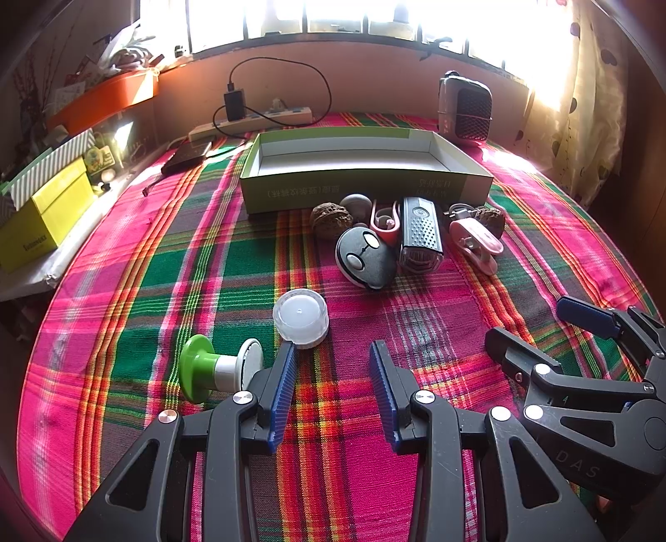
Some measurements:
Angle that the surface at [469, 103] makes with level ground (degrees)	80
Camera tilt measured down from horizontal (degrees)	46
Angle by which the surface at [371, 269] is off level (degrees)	24
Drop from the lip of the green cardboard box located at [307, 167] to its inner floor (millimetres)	34
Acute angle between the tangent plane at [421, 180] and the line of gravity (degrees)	1
